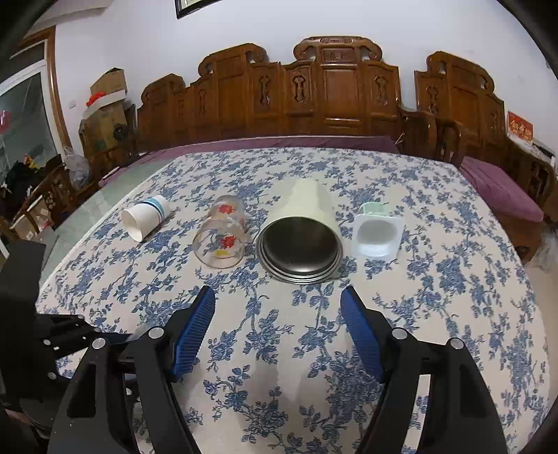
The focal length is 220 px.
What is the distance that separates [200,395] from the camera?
152 mm

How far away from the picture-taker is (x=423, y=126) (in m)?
0.550

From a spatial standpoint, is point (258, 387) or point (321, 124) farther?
point (321, 124)

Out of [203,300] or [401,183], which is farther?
[401,183]

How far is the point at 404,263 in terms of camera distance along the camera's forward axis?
24.6 cm

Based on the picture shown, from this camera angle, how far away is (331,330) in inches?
7.74

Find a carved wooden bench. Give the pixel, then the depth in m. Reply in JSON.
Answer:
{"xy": [331, 98], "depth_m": 1.031}

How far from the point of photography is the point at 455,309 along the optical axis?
17.7cm

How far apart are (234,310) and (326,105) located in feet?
4.022

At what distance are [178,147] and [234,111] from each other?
531 mm

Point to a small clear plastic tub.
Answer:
(377, 238)

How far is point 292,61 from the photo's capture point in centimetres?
100.1

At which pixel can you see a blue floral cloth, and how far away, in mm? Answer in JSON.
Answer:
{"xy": [436, 279], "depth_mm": 215}

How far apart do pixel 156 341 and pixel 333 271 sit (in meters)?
0.194

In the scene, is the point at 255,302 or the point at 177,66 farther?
the point at 177,66

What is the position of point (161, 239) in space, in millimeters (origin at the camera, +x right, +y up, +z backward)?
(-210, -7, -349)

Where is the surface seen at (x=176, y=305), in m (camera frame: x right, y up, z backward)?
(-0.126, -0.088, -0.238)

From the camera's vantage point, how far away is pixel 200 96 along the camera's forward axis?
1255 mm

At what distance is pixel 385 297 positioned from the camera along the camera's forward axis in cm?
21.4

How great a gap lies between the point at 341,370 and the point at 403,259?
168 millimetres

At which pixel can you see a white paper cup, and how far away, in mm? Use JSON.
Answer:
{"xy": [145, 217], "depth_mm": 334}

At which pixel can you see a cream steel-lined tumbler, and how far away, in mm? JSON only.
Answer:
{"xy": [300, 241], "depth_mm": 251}
